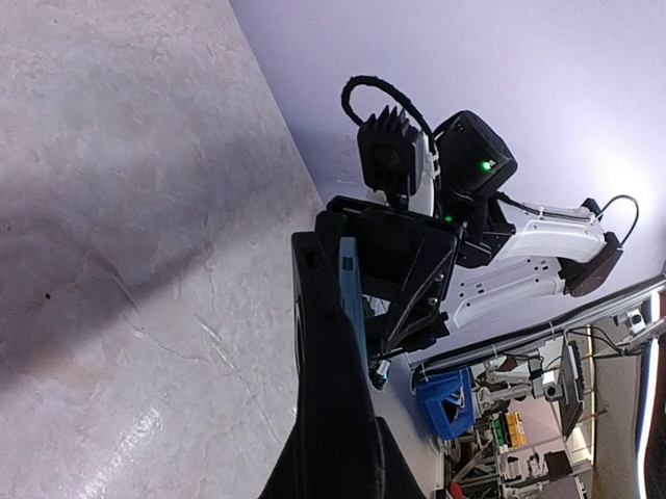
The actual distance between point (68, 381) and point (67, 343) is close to 2 centimeters.
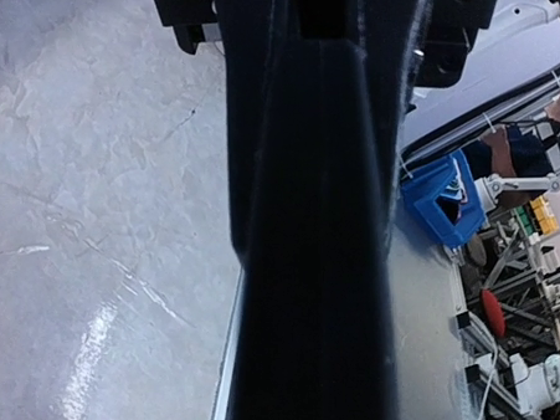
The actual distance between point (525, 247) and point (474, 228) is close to 318 centimeters.
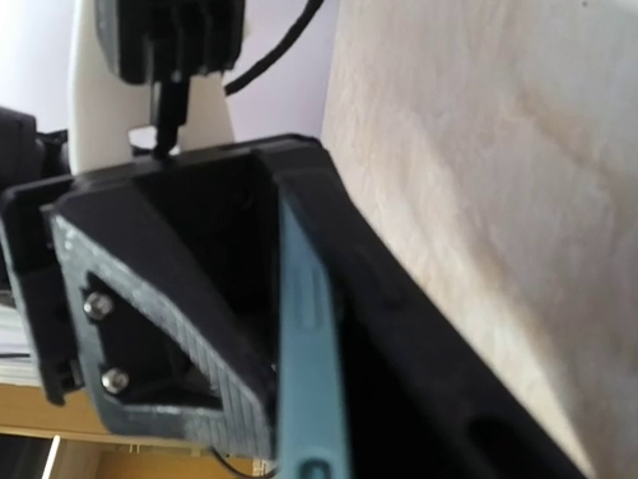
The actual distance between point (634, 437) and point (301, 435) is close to 9 centimeters.
